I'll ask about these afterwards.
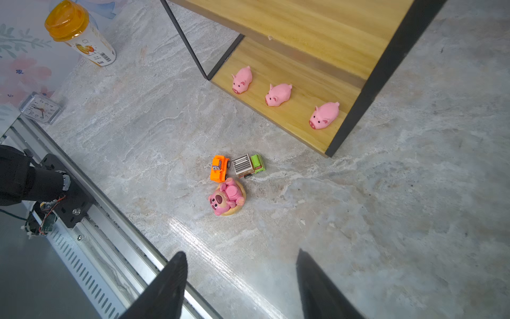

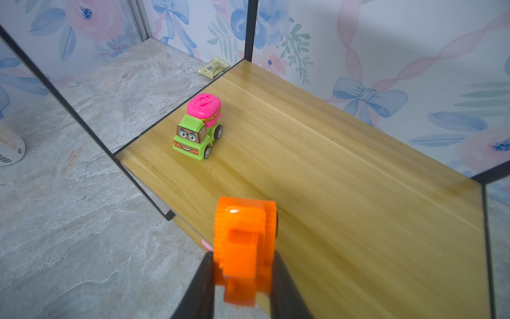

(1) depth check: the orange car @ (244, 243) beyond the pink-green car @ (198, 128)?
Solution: no
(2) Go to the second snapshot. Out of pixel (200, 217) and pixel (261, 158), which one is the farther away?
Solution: pixel (261, 158)
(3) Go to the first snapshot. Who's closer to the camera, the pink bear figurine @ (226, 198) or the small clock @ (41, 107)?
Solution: the pink bear figurine
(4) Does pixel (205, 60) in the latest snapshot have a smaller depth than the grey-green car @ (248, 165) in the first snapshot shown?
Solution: no
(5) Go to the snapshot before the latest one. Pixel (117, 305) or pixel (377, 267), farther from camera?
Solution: pixel (117, 305)
